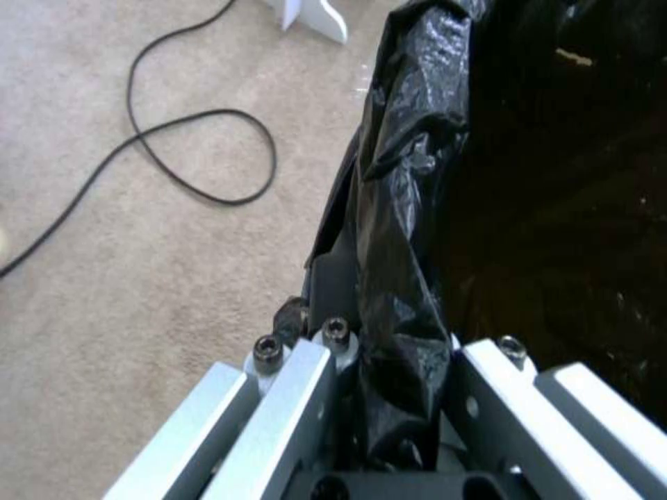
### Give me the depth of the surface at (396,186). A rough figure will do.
9 centimeters

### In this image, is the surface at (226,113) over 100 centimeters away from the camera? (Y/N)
N

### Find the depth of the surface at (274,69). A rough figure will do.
82 centimeters

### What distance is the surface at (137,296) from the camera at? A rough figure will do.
52 centimeters

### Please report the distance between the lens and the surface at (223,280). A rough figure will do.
56 centimeters

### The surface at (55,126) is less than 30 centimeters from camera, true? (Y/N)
N

